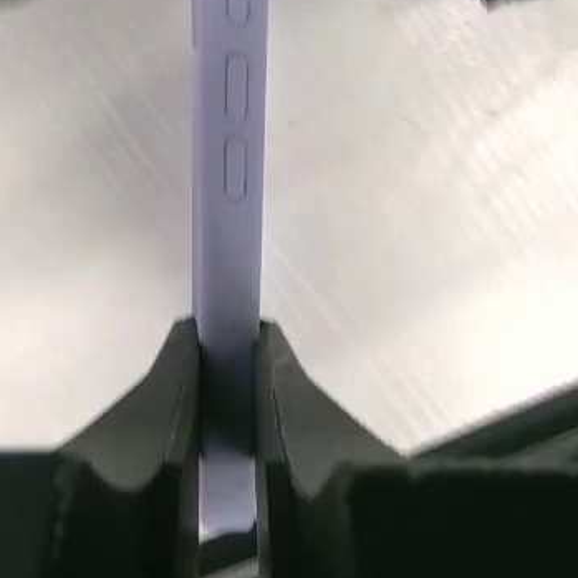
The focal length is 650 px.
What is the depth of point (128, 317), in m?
0.242
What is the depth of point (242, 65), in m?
0.110
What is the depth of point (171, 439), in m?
0.078
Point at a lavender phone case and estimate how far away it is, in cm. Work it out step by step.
Position in the image: (232, 91)
Edges: (192, 186), (262, 187)
Apparent span = √((262 - 192)² + (187 - 186)²) = 70 px
Physical span ≈ 1.3 cm
Distance = focal length × physical span / apparent span = 650 × 1.3 / 70 = 12.1 cm
